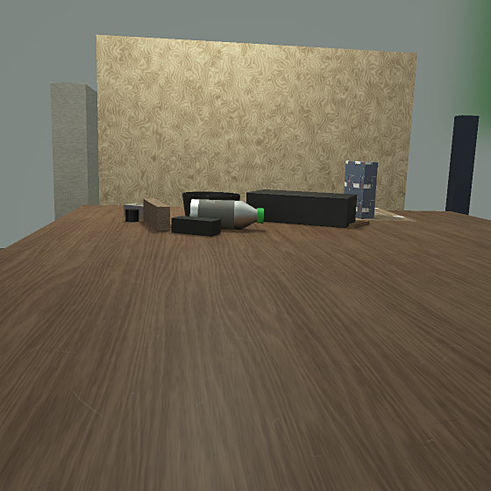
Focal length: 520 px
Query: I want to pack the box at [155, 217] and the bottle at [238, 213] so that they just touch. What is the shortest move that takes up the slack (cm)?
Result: 4 cm
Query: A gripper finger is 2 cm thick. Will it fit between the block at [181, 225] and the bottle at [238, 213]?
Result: nope
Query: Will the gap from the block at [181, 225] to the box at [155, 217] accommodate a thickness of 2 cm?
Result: nope
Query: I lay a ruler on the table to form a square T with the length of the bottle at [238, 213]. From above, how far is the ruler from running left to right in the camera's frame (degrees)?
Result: 89 deg
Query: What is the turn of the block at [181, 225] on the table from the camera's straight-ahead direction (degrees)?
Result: 68 deg
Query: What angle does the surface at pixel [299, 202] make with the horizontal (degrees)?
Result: 90 deg
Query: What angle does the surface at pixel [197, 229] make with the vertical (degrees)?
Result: 0 deg
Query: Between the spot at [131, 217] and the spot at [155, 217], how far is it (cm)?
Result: 13 cm
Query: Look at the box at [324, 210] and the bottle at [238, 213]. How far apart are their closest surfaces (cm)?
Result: 11 cm
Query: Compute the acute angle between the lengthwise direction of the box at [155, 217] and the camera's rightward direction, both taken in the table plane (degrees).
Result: 70 deg
